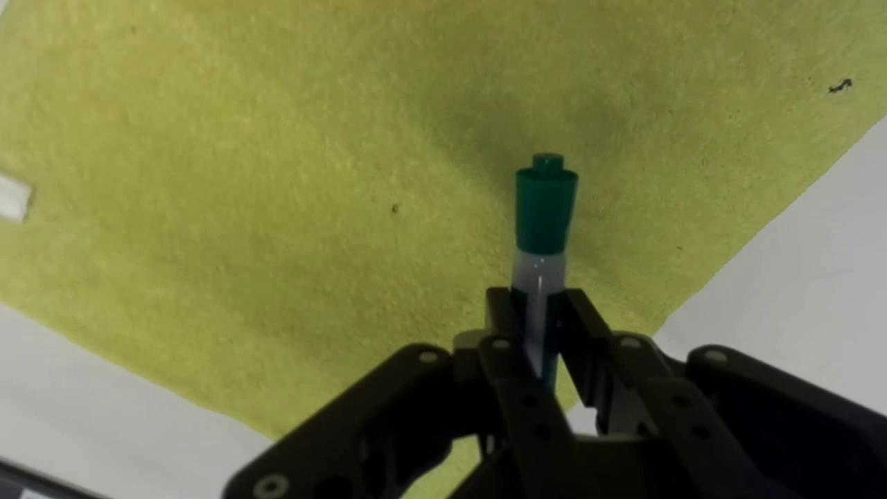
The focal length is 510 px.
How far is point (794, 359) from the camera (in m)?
0.303
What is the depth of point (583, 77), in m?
0.230
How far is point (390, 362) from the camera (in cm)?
11.9
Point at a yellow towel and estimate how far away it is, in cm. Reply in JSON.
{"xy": [269, 147], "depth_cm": 22.5}
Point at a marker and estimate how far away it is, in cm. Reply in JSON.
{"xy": [546, 182], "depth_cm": 15.0}
